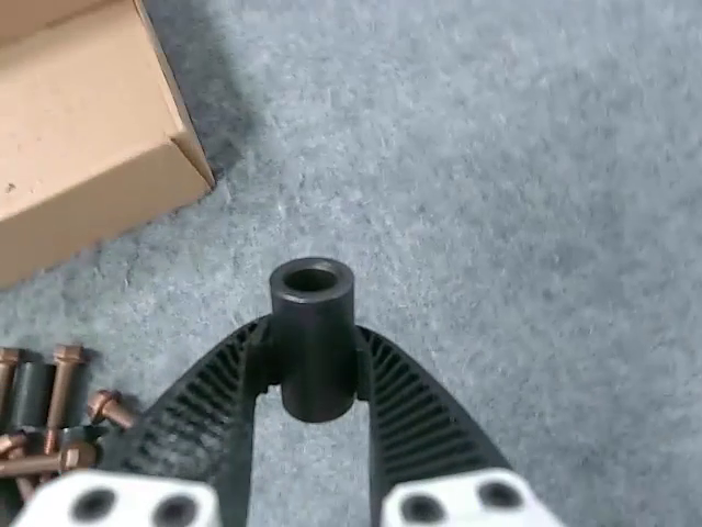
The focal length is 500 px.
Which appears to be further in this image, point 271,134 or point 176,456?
point 271,134

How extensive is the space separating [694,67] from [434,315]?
0.206m

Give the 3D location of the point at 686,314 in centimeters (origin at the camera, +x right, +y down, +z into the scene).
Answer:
(17.6, 2.9, 25.7)

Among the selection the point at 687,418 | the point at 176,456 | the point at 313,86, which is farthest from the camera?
the point at 313,86

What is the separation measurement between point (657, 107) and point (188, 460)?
30.6 cm

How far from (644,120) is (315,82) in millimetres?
191

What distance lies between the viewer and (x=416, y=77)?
0.301m

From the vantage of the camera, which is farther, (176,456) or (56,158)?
(56,158)

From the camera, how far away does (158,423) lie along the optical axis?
3.58 inches

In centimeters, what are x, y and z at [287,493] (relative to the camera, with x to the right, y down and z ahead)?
(-2.9, 12.2, 25.9)

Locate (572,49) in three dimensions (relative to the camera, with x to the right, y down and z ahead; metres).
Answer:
(0.134, -0.122, 0.293)

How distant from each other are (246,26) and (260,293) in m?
0.177

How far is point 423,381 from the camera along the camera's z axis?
10.5 centimetres

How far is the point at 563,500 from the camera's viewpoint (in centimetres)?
24.9

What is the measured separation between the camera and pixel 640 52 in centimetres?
28.8

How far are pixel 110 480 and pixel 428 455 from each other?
51mm

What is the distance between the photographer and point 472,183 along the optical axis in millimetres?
284

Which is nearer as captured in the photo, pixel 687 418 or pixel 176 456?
pixel 176 456

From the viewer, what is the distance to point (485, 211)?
280 mm

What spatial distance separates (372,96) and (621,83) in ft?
0.466

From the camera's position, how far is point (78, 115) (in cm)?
31.9

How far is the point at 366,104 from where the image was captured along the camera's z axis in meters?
0.301

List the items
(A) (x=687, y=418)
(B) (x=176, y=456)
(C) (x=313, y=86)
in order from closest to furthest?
(B) (x=176, y=456) < (A) (x=687, y=418) < (C) (x=313, y=86)
